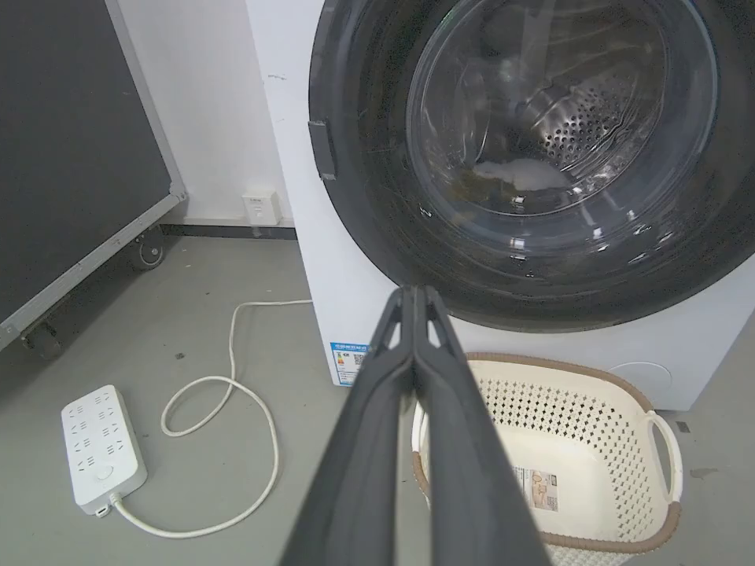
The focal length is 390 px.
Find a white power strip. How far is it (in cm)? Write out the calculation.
Position in the image: (102, 449)
Edge pixels: (68, 462), (135, 440)
Size in pixels = √((135 - 68)² + (462 - 440)²) = 71 px
Real size ≈ 10.7 cm
Depth = focal length × real size / size in pixels = 390 × 10.7 / 71 = 58.8 cm
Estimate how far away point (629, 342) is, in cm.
55.4
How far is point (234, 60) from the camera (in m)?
0.926
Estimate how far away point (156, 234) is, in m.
1.117
